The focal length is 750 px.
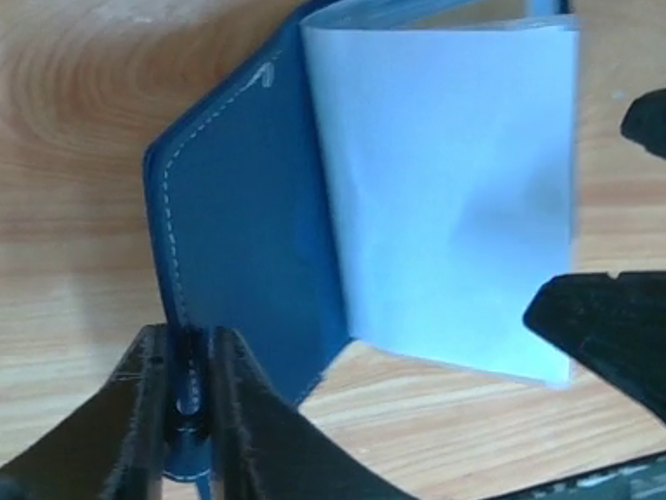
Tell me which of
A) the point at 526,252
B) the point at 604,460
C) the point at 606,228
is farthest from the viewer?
the point at 604,460

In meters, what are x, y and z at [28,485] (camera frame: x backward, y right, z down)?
(-0.068, -0.029, 0.023)

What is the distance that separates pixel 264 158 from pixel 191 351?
0.178 ft

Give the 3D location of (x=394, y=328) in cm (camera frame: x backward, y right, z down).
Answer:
(-21.2, 1.6, 2.2)

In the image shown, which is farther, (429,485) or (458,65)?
(429,485)

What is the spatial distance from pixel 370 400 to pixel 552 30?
136mm

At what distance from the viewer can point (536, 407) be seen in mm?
304

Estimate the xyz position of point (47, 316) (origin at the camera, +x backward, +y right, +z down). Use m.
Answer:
(-0.184, -0.073, 0.017)

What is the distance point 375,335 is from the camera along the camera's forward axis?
0.215m

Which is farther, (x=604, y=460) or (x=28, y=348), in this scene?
(x=604, y=460)

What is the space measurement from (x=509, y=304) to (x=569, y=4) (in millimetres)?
93

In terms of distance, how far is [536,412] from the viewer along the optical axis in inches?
12.01

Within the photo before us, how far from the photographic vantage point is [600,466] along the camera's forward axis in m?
0.345

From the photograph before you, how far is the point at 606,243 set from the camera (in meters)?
0.284

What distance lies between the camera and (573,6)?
0.231m

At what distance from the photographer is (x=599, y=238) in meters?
0.281

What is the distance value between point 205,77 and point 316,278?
0.196ft

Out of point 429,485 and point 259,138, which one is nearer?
point 259,138

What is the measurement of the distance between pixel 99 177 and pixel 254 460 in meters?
0.114

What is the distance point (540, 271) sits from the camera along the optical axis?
191 millimetres

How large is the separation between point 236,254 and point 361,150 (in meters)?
0.044

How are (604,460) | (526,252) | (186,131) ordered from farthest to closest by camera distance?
(604,460), (526,252), (186,131)

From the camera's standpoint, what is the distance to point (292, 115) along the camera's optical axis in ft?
0.595
